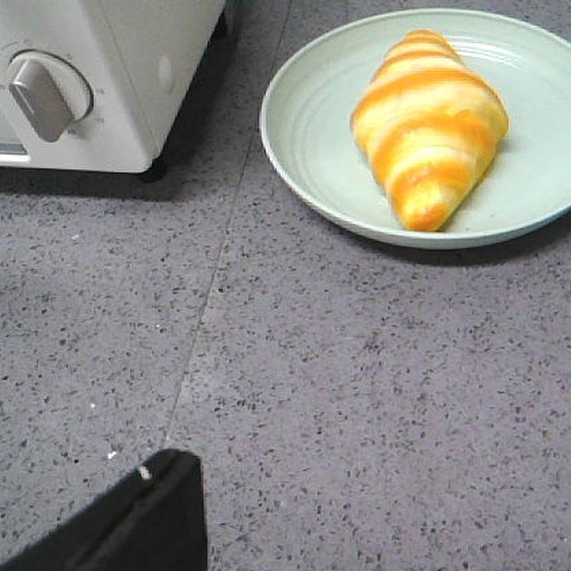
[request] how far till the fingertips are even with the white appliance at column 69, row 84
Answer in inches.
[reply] Around 8 in to go.
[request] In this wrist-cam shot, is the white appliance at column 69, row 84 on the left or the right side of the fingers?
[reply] Left, I think.
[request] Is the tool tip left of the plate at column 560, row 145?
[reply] Yes.
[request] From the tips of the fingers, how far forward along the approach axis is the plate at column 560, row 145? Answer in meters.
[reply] Approx. 0.29 m.
